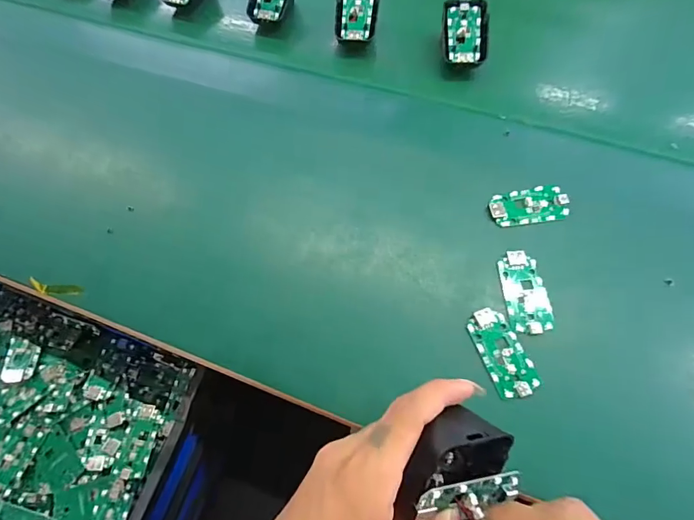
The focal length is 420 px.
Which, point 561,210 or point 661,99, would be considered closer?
point 561,210

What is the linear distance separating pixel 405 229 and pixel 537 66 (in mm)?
558

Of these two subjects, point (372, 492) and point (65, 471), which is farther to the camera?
point (65, 471)

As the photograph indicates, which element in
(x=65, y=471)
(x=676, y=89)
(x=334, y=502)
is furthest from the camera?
(x=676, y=89)

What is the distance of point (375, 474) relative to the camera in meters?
0.195

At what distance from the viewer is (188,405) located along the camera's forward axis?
1.184 ft

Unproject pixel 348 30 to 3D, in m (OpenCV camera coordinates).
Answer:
(0.000, -0.241, 0.439)

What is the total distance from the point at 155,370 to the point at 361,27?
41.7cm

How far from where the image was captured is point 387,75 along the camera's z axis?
1.115m

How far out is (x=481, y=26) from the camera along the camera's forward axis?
1.420 ft

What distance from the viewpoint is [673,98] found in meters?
0.766

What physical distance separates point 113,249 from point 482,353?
0.317 metres

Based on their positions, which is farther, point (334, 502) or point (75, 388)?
point (75, 388)

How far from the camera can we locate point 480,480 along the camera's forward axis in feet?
0.729

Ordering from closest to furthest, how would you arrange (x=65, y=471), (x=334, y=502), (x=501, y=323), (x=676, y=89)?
1. (x=334, y=502)
2. (x=501, y=323)
3. (x=65, y=471)
4. (x=676, y=89)

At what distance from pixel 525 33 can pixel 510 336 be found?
0.597 meters

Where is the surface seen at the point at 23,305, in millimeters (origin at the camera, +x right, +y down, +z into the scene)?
(-351, 49, 428)

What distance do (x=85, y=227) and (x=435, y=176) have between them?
12.67 inches

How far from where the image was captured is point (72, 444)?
0.383m

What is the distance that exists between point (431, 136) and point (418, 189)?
2.52 inches

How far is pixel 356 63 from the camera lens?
45.6 centimetres

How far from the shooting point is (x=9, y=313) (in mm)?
421

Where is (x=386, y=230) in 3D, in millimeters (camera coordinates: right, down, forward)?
(32, -26, 368)
